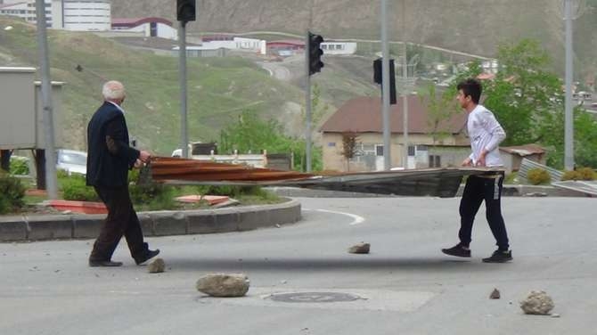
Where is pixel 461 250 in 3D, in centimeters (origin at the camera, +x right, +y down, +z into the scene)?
(159, 81, 1286)

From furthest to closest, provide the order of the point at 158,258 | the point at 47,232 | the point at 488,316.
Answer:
the point at 47,232 → the point at 158,258 → the point at 488,316

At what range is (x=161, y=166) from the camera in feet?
41.1

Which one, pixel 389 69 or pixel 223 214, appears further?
pixel 389 69

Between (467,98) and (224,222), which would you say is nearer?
(467,98)

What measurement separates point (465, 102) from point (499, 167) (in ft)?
2.76

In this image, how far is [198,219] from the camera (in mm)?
16219

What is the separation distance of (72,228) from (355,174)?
4.21 m

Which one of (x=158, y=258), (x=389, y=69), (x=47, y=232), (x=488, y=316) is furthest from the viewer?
(x=389, y=69)

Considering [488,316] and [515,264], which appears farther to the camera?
[515,264]

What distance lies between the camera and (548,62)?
7575 centimetres

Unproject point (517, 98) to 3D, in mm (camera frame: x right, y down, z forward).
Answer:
(11924, -3764, 71750)

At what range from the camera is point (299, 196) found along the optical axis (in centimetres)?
2820

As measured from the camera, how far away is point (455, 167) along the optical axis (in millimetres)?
12297

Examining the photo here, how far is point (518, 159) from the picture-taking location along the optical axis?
5641 centimetres

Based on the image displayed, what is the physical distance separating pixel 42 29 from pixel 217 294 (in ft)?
25.3

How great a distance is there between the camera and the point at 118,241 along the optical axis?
12477 millimetres

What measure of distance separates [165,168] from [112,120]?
2.25 ft

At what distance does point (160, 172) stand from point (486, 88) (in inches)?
2376

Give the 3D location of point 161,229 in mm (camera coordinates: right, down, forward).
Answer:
(-1650, 747, 15883)

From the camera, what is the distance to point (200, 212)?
53.4ft

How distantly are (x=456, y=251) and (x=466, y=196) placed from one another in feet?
1.81

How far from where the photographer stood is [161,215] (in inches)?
625
